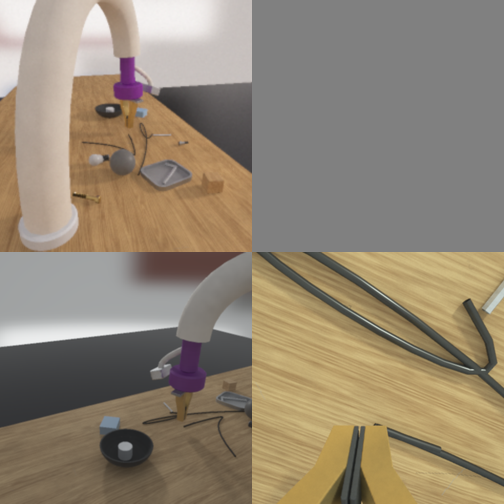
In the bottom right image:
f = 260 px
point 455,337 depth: 0.119 m
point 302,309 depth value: 0.116 m
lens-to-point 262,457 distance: 0.145 m
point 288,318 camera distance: 0.117 m
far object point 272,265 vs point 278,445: point 278,445
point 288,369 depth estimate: 0.126 m
